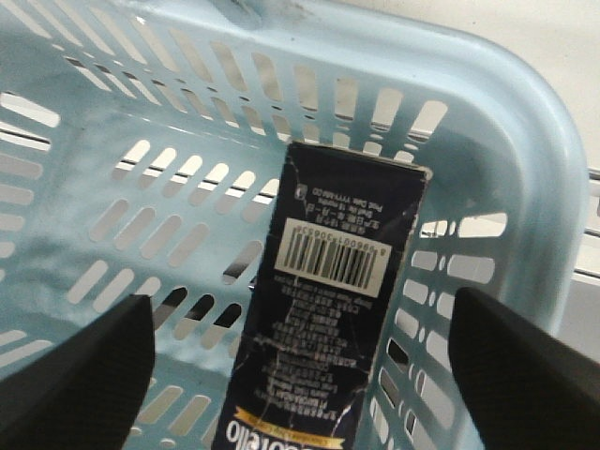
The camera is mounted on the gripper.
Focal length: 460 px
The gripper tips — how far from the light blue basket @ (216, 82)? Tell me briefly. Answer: Around 13.0 cm, I'd say.
